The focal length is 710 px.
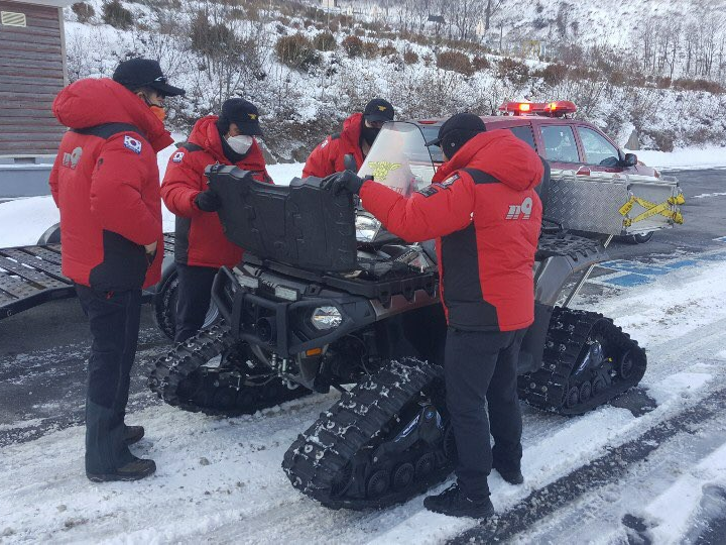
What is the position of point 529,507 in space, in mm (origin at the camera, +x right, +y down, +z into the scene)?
(768, 1078, 3240)

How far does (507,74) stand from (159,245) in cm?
2581

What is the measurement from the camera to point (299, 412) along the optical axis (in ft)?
13.7

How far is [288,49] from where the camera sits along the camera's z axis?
72.7 feet

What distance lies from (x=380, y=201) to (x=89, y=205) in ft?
4.35

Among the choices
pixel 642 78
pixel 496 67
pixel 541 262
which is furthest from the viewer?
pixel 642 78

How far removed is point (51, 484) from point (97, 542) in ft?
1.95

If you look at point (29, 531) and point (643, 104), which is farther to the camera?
point (643, 104)

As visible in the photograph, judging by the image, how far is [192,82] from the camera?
779 inches

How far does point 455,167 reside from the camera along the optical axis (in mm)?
3011

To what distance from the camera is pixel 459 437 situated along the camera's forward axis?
314 cm

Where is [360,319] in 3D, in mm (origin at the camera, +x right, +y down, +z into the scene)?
(-11, 204, 3089)

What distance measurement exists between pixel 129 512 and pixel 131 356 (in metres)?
0.75

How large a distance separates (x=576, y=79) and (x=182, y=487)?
28.0 m

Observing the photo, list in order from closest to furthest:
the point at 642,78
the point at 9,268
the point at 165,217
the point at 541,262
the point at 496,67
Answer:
the point at 541,262 < the point at 9,268 < the point at 165,217 < the point at 496,67 < the point at 642,78

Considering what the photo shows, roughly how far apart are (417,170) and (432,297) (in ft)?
2.88

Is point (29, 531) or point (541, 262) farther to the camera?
point (541, 262)

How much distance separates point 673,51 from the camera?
5152cm

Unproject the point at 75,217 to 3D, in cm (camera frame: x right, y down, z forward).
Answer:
(-129, -25, 321)

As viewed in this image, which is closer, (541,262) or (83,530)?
(83,530)

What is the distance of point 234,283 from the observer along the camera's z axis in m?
3.49

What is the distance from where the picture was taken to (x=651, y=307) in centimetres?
641

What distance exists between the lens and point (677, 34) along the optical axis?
2116 inches
